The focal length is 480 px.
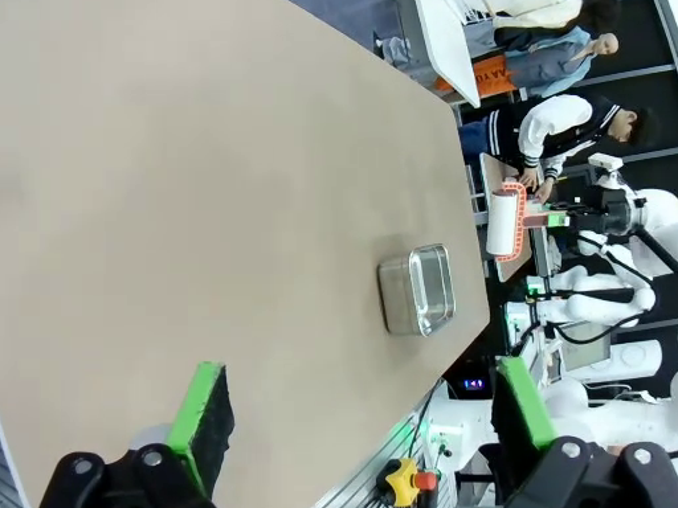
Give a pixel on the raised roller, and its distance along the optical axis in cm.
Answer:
[510, 221], 74.1 cm

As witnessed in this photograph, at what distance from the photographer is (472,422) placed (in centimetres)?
107.1

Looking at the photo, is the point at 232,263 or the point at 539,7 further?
the point at 539,7

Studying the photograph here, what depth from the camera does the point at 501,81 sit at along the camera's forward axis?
338.2 centimetres

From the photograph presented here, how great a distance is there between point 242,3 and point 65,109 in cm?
27.6

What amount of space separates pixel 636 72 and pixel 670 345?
2.867m

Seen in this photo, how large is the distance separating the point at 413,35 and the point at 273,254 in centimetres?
108.4

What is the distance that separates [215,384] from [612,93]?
5252 millimetres

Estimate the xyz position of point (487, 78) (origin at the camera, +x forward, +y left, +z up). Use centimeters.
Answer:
(339.3, -113.6, 134.0)

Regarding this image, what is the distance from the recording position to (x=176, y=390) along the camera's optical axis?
34.4 cm

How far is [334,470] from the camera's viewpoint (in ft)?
1.664

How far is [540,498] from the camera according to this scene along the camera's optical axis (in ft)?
0.283

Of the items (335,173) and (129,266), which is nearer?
(129,266)

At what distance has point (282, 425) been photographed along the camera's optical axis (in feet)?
1.460

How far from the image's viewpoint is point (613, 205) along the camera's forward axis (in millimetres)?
767

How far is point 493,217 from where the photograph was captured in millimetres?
749

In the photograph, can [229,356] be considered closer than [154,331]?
No

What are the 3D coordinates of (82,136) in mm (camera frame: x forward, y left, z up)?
(299, 181, 81)
